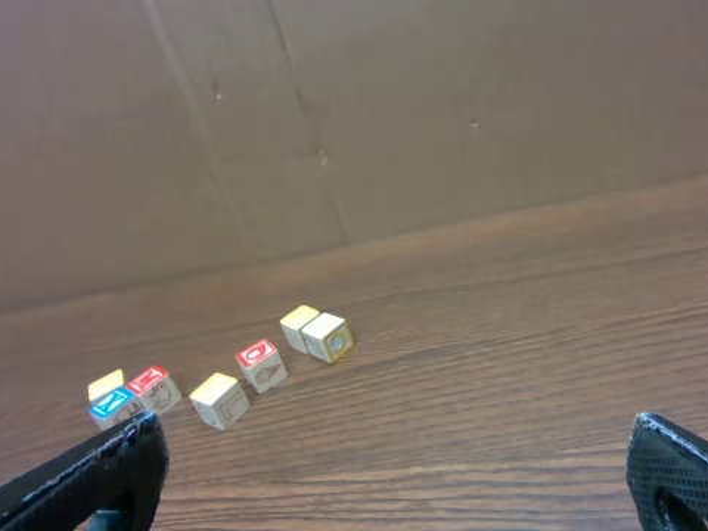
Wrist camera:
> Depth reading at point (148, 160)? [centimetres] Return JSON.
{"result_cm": 66}
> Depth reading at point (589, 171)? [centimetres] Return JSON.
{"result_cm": 56}
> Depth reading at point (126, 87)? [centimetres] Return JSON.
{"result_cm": 62}
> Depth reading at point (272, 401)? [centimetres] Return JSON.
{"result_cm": 41}
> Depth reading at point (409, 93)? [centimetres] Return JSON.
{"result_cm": 56}
